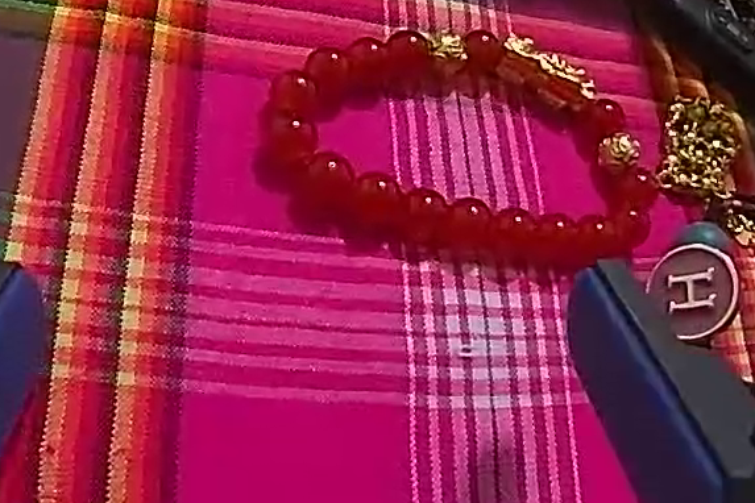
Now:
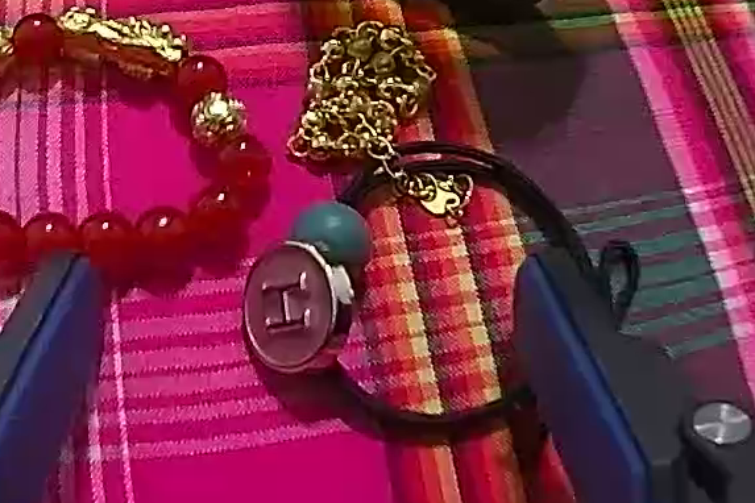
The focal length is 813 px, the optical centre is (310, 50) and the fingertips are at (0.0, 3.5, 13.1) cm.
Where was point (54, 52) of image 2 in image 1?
[488, 66]
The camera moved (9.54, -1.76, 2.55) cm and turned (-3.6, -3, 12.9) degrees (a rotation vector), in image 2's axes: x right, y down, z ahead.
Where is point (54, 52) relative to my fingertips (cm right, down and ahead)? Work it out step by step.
Same point in image 1: (488, 66)
Lens distortion: small
With the camera's turn undone = (488, 66) rotated by (3.6, 3, -12.9) degrees = (527, -30)
Shift in x = 527 - 54 = 473 px
Pixels from centre = 527 - 310 = 217 px
Depth = (focal length * move right - pixels from centre * move ahead) / shift = (813 * 9.54 - 217 * 2.55) / 473 = (7756.02 - 553.35) / 473 = 7202.67 / 473 = 15.2 cm
Right of the camera ~ -5.0 cm
Down from the camera ~ 0.0 cm
From the fingertips = (right, down, depth) - fingertips = (-5.0, 0.0, 15.2) - (0.0, 3.5, 13.1) = (-5.0, -3.5, 2.1) cm
Between the fingers? no
